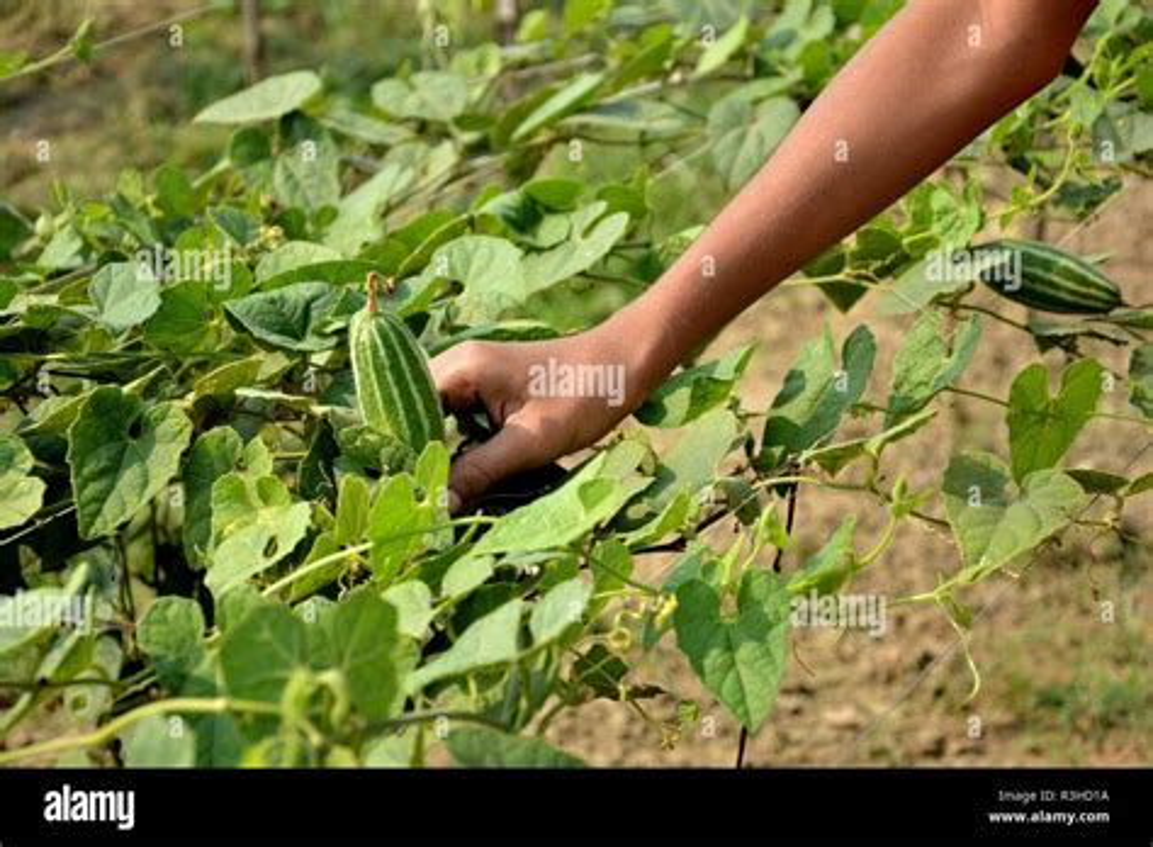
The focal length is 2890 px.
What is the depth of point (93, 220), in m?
1.869
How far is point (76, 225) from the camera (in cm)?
185.6
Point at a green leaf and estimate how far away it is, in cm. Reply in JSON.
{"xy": [560, 514], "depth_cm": 136.8}
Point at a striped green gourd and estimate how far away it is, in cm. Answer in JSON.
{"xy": [392, 376], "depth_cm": 148.2}
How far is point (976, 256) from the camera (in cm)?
176.1
